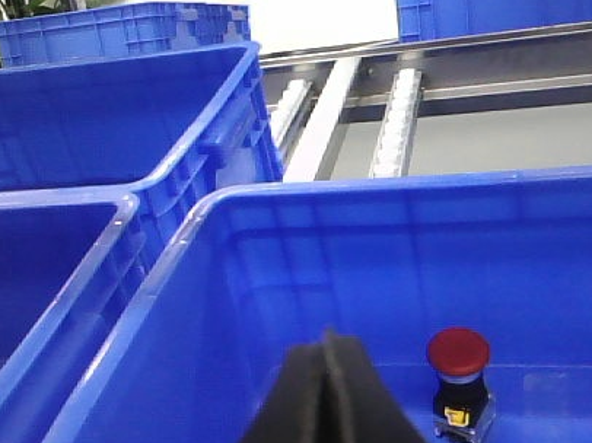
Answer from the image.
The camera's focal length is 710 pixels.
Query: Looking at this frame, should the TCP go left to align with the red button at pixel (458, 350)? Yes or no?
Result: No.
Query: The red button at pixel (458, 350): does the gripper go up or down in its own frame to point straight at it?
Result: Down.
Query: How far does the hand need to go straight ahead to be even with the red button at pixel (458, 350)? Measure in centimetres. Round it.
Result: Roughly 28 cm.
